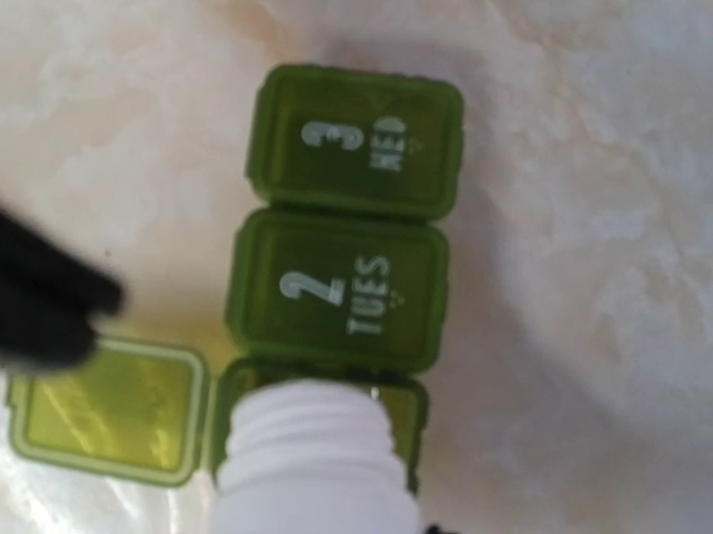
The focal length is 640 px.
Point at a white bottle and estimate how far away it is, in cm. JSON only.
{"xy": [312, 468], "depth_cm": 8.4}
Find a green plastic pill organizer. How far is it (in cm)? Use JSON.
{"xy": [337, 295], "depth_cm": 11.9}
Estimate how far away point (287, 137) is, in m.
0.12
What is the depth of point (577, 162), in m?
0.14
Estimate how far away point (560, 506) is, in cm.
13.6
